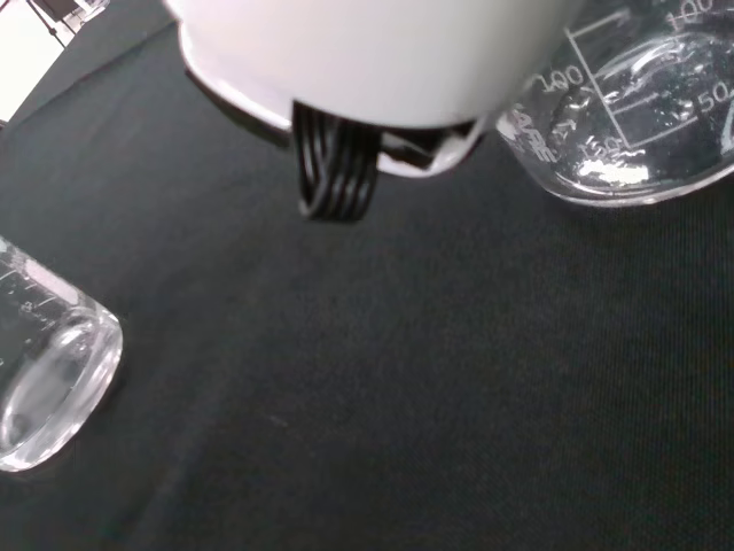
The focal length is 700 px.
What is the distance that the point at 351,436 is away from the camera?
0.159 m

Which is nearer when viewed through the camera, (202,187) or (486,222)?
(486,222)

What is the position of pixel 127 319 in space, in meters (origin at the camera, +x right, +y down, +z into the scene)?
(-0.089, 0.016, 0.259)

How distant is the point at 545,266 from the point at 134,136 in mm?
294

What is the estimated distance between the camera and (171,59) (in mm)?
436

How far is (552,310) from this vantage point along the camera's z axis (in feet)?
0.481

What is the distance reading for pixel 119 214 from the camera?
32.8 centimetres

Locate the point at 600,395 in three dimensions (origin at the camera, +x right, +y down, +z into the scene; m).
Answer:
(0.042, 0.022, 0.129)

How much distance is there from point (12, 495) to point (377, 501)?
0.150 m

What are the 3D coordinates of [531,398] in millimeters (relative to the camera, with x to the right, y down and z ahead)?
(31, 24, 137)

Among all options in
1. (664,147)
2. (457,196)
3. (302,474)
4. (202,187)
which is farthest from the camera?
(202,187)

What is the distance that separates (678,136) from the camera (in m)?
0.134

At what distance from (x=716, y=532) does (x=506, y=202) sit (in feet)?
0.300

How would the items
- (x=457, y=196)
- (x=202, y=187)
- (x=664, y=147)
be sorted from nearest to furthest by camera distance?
(x=664, y=147), (x=457, y=196), (x=202, y=187)

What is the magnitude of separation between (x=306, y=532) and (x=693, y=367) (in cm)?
8.4

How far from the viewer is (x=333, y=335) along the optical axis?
0.184 m

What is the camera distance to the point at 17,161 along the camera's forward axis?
1.688 feet

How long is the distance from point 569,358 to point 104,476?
0.142 m

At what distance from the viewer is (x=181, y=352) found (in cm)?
22.2

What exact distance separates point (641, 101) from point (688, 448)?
63 mm

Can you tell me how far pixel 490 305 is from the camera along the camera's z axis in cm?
15.7

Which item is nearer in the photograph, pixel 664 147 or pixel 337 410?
pixel 664 147
